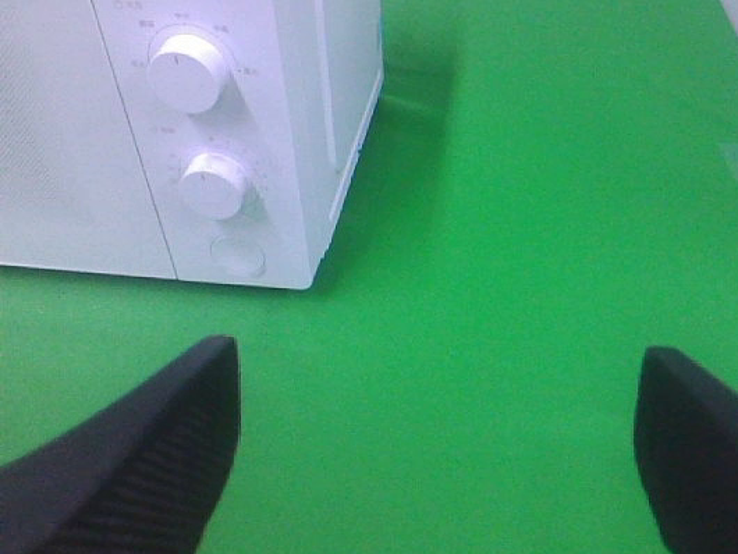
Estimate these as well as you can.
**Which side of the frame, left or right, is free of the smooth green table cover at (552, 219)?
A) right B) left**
B) left

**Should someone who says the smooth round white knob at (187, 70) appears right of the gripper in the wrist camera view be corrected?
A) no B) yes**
B) yes

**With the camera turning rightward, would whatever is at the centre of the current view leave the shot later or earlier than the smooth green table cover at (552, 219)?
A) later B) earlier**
B) earlier

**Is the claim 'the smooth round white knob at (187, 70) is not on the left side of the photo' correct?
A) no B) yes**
A) no

